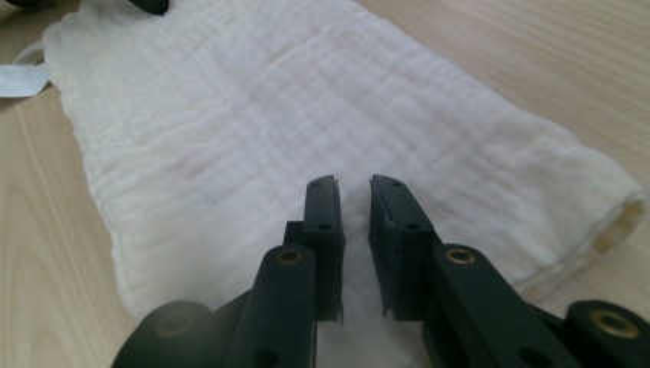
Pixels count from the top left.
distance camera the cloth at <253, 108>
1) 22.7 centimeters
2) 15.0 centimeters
2

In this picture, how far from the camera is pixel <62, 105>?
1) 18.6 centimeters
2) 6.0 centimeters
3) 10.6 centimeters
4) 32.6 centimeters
1

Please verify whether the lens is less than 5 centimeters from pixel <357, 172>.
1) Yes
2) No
2

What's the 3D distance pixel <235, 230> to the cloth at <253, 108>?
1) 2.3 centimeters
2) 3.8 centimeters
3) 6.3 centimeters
3

